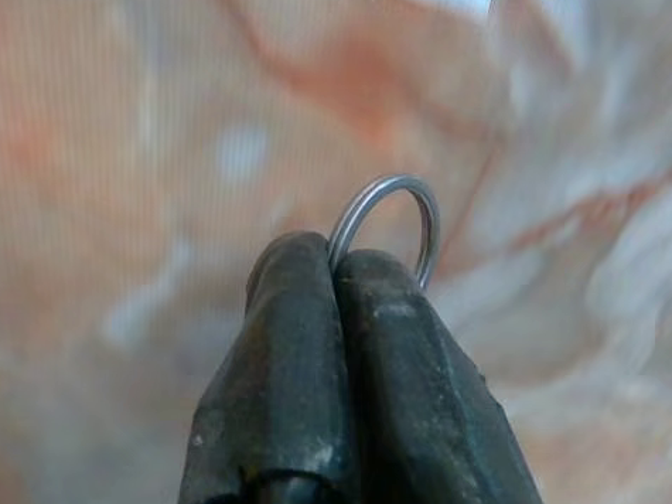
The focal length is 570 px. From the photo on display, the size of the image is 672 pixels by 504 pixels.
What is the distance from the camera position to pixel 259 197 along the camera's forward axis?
128mm

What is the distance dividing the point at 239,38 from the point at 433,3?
4.3 centimetres

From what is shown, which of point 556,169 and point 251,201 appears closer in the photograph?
point 251,201

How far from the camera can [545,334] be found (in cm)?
20.4

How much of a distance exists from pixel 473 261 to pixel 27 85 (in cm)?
12.3

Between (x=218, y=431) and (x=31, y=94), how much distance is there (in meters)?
0.073

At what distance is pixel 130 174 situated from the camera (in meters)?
0.112

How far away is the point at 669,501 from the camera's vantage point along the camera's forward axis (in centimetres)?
35.7

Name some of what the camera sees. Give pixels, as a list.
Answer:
- thin key ring (385,220)

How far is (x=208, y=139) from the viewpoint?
0.379 ft

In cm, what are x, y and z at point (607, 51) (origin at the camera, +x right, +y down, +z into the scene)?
(6.8, -5.1, 14.9)

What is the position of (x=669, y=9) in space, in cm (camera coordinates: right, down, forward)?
(8.3, -6.1, 15.0)

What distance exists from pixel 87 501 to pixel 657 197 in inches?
7.69

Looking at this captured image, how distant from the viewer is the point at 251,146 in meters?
0.121

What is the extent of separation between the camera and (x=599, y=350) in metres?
0.225

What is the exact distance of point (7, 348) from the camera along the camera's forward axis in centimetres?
11.9

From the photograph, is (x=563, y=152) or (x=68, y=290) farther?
(x=563, y=152)
